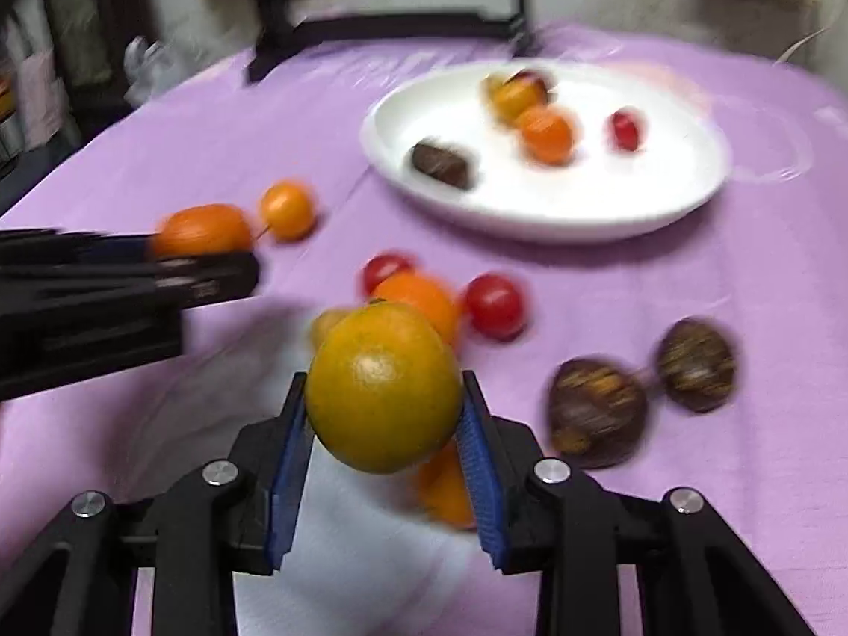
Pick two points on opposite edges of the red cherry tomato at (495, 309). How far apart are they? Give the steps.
True span ~ 2.9 cm
Edges: (495, 273), (495, 339)
Apparent span = 339 - 273 = 66 px
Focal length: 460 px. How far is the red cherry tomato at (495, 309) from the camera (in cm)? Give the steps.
Depth = focal length * true span / apparent span = 460 * 2.9 / 66 = 20.2 cm
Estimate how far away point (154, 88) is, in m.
1.080
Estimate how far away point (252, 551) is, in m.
0.061
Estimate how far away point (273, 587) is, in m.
0.129
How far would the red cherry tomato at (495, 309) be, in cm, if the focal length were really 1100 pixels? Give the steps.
Depth = focal length * true span / apparent span = 1100 * 2.9 / 66 = 48.3 cm
